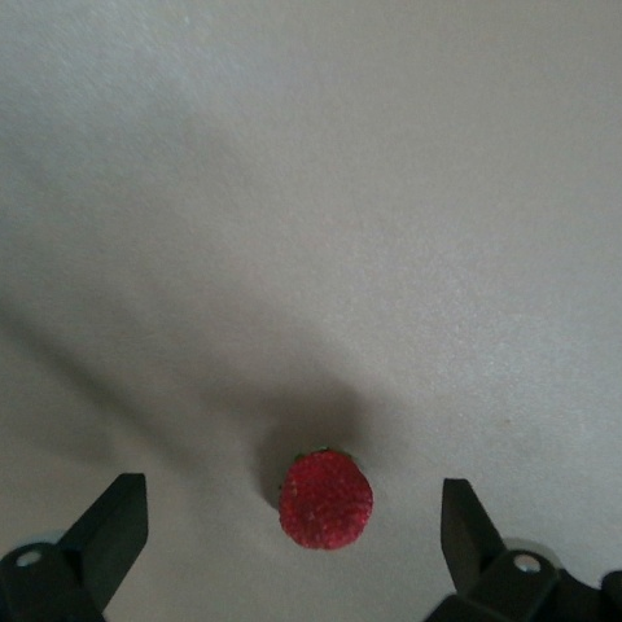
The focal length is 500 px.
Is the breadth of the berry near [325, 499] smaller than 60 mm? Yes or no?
Yes
